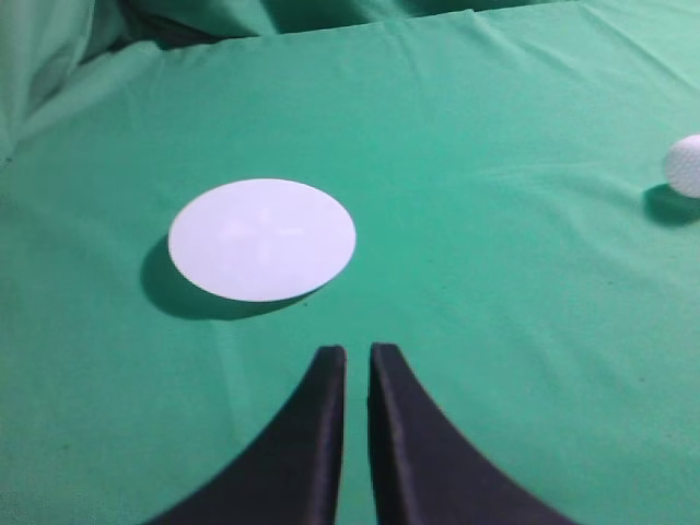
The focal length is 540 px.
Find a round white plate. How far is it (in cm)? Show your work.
Pixel: (258, 240)
Opposite edges: (168, 240), (354, 240)
Apparent span = 354 - 168 = 186 px
Physical span ~ 11.9 cm
Distance from the camera = focal length * physical span / apparent span = 540 * 11.9 / 186 = 34.5 cm
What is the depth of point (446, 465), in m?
0.07
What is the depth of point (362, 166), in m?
0.42
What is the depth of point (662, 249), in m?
0.32
